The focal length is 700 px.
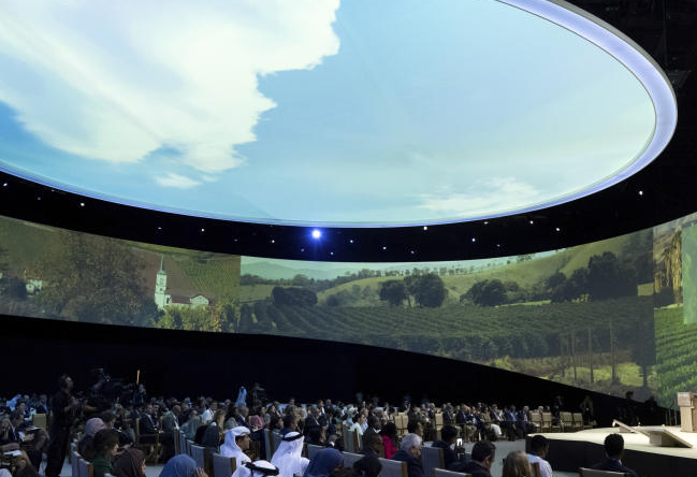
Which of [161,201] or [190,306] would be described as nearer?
[161,201]

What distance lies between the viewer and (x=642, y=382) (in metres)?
18.4

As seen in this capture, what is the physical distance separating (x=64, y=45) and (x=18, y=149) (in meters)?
4.46

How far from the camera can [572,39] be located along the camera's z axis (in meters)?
7.77

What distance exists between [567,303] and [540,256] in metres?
1.84

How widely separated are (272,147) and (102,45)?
3571mm

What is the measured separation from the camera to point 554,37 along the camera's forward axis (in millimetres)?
7763

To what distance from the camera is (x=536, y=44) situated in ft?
26.2

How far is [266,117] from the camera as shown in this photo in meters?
10.0

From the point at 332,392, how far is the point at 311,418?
9269 mm

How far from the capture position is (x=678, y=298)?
17.1m

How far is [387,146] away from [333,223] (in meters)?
6.07

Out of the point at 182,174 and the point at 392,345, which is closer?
the point at 182,174

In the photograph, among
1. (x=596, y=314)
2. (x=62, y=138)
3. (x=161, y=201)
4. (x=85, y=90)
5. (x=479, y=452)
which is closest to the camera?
(x=479, y=452)

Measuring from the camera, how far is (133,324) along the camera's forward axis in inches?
804

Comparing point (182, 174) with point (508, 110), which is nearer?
point (508, 110)

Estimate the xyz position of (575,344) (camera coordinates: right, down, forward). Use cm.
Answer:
(686, 320, 2093)

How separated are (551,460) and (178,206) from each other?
9071mm

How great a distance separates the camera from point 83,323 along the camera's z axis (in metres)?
20.2

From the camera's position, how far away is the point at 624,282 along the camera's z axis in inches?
772

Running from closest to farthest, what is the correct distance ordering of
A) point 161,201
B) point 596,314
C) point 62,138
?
point 62,138 → point 161,201 → point 596,314

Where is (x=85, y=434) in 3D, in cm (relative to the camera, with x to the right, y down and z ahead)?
(-335, 250, 889)

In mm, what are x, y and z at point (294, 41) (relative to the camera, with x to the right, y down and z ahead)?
(-601, -2211, 7900)
